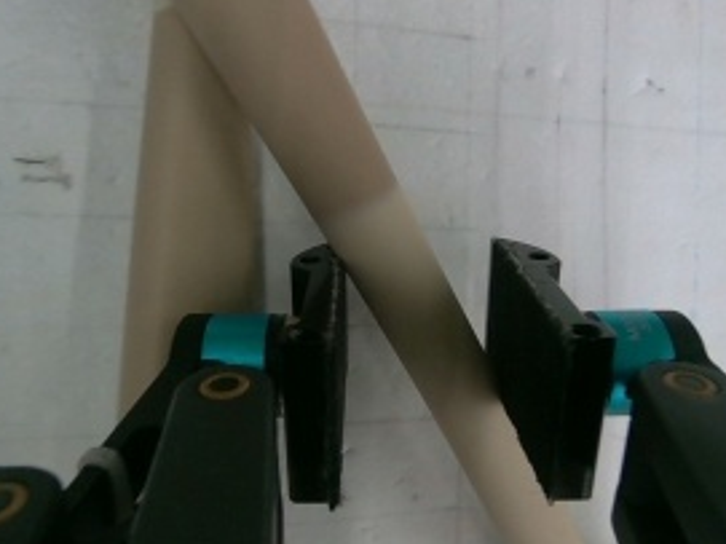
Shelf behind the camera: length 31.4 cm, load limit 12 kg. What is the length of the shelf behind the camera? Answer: 31.4 cm
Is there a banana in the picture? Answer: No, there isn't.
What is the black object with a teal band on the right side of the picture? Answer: It is one of the gripper's fingers.
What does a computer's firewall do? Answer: It monitors network traffic and blocks connections that its rules don't allow.
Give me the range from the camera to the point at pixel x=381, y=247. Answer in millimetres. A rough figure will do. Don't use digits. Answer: Eighty-six millimetres
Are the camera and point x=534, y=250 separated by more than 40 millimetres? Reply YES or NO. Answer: YES
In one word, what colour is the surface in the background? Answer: White
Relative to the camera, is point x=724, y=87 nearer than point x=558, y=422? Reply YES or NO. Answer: NO
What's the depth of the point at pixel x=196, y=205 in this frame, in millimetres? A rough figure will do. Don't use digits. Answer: Ninety-one millimetres
